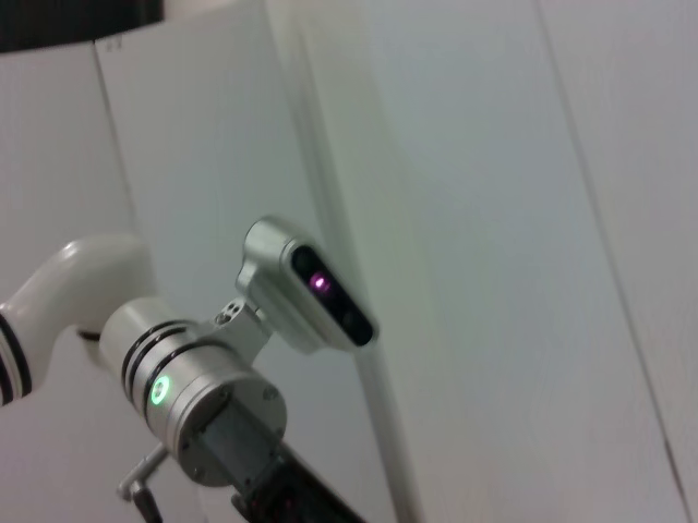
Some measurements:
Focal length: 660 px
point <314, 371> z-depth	118.6 cm.
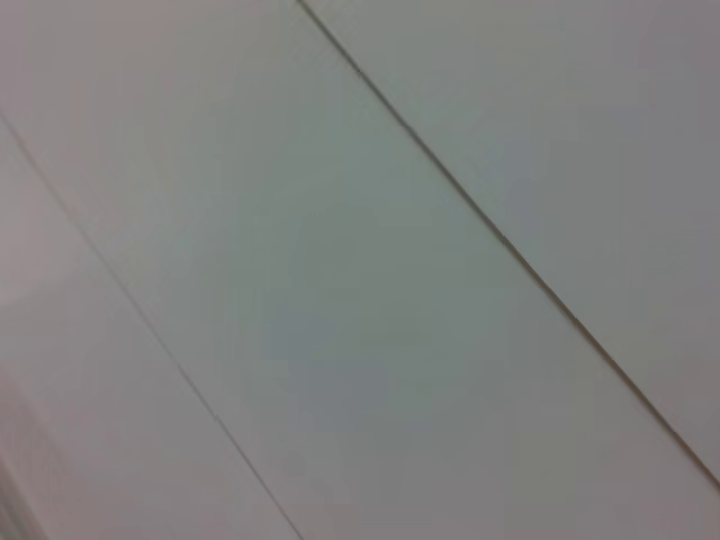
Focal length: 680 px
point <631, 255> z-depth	32.8 cm.
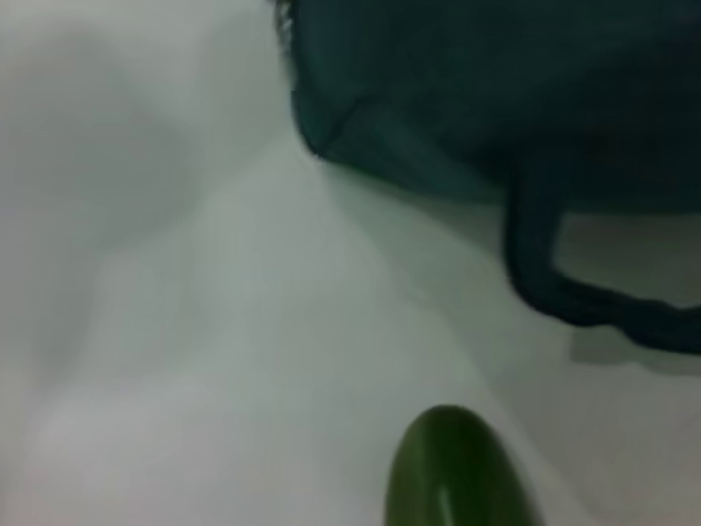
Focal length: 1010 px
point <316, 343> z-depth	32.6 cm.
